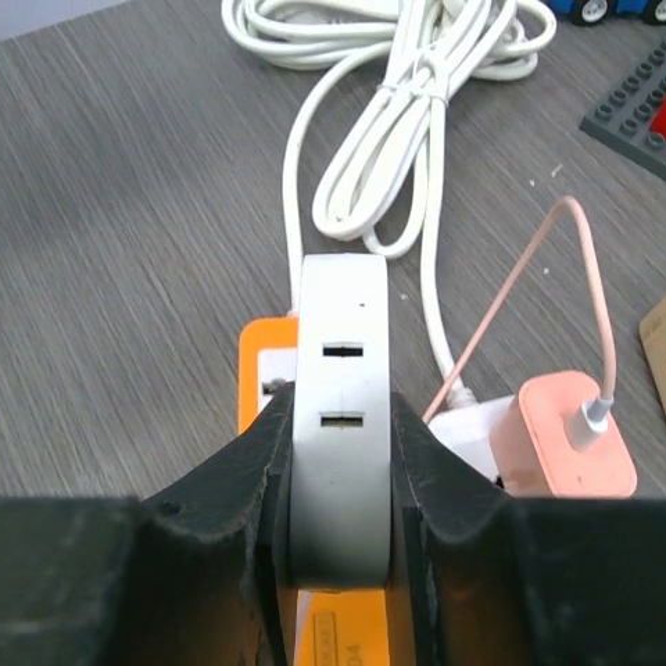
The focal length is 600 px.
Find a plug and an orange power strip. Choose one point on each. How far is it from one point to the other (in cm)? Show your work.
Plug: at (558, 444), depth ≈ 18.1 cm
Orange power strip: at (346, 634), depth ≈ 19.6 cm
Difference in the image plane ≈ 9.2 cm
Depth difference = 19.6 − 18.1 = 1.5 cm
Distance = √(difference in the image plane² + depth difference²) = √(9.2² + 1.5²) = 9.3 cm
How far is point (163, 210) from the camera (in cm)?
30.5
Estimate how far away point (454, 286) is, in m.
0.291
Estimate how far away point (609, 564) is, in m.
0.032
